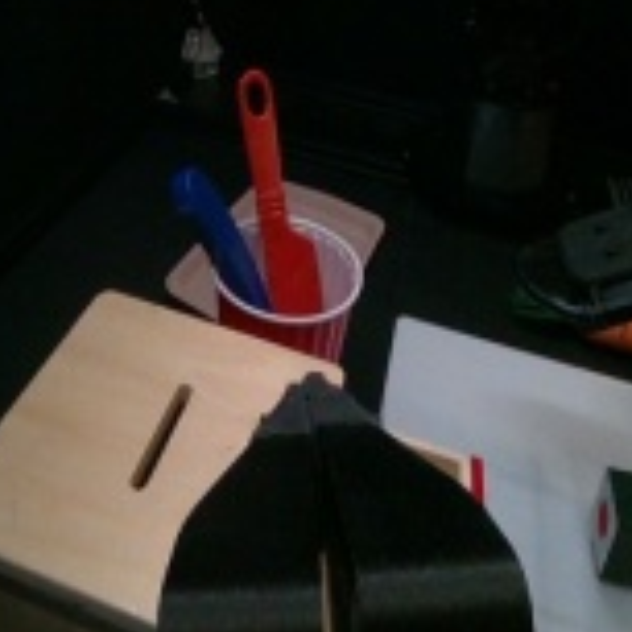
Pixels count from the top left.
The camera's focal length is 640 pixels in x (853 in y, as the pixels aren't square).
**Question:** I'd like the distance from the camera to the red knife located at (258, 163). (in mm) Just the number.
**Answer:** 385

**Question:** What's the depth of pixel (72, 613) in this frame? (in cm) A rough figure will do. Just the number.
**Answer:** 23

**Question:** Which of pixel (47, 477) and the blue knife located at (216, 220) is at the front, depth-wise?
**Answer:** pixel (47, 477)

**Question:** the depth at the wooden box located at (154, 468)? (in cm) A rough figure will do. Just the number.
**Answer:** 27

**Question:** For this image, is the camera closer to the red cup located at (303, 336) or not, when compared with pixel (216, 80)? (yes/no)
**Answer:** Yes

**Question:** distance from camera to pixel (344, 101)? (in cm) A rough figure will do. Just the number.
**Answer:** 79

